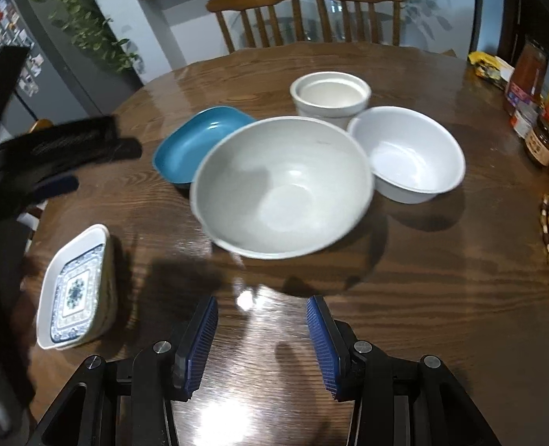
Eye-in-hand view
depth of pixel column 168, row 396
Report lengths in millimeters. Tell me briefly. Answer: 54mm, roughly.
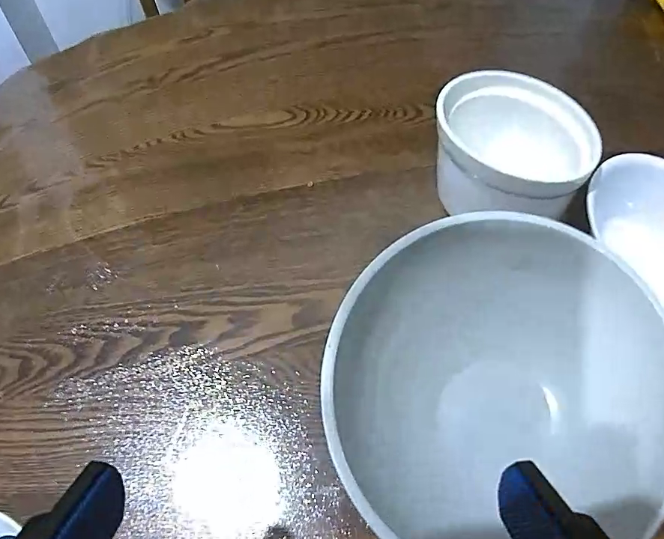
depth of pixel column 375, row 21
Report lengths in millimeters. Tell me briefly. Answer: 377mm, roughly.
